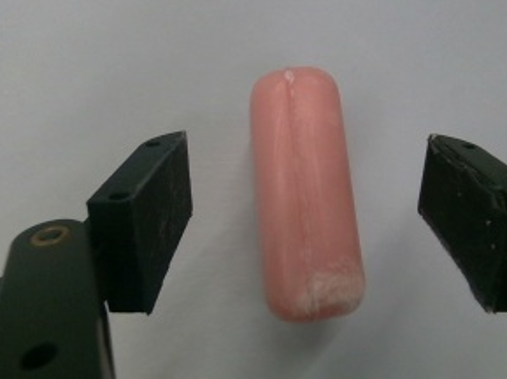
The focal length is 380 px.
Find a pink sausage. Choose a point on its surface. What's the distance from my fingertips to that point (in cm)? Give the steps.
Where the fingertips would meet: at (299, 152), depth ~ 10.8 cm
Pink sausage: at (306, 195), depth ~ 11.0 cm
Ahead = object depth - fingertip depth = 11.0 - 10.8 = 0.2 cm
Right of the fingertips ~ 0.2 cm
Down from the fingertips ~ 1.2 cm
Straight-line distance = sqrt(ahead**2 + right**2 + down**2) = sqrt(0.2**2 + 0.2**2 + 1.2**2) = 1.2 cm
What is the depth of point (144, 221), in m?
0.079
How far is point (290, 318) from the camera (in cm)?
10.7
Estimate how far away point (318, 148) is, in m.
0.114
